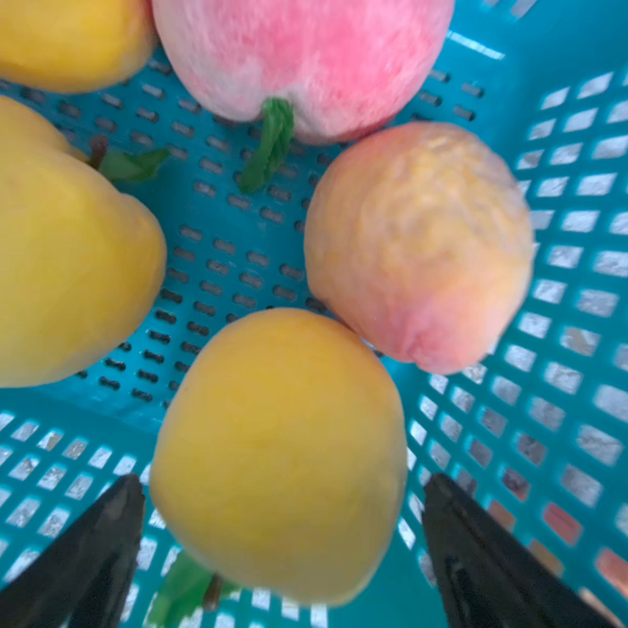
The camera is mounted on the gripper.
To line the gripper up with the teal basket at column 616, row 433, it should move 3 inches right and 1 inch up.
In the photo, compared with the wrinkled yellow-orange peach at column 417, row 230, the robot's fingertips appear lower.
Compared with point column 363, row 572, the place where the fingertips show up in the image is higher.
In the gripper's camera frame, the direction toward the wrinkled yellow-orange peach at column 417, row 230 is up.
